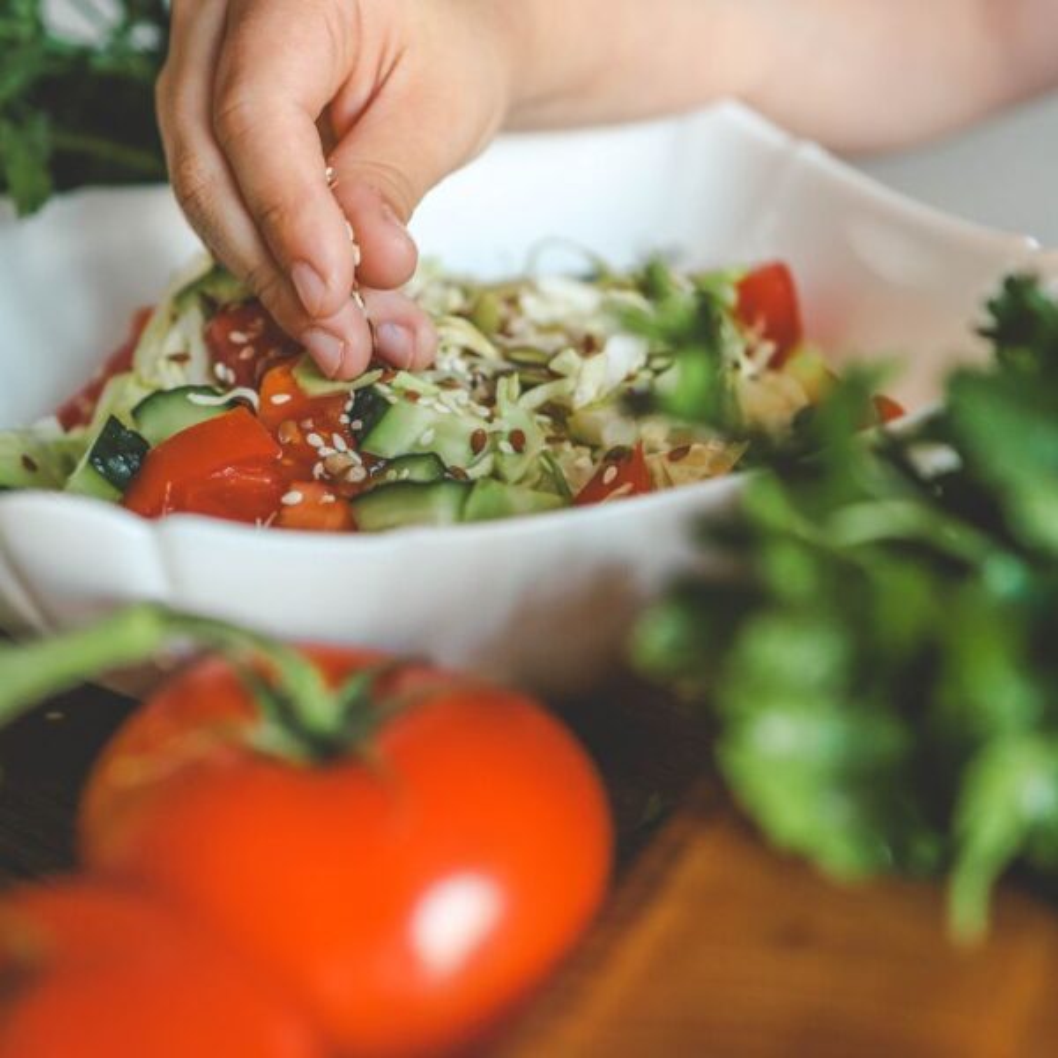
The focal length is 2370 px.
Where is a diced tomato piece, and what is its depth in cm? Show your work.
Pixel: (198, 461)
Opposite edges: (124, 501), (261, 425)
Apparent size = sqrt((261 - 124)^2 + (501 - 425)^2) = 157 px
Actual size ≈ 3.4 cm
Distance from the camera = focal length * actual size / apparent size = 2370 * 3.4 / 157 = 51.3 cm
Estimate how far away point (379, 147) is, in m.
0.555
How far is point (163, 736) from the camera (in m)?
0.400
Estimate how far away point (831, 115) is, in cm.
72.7
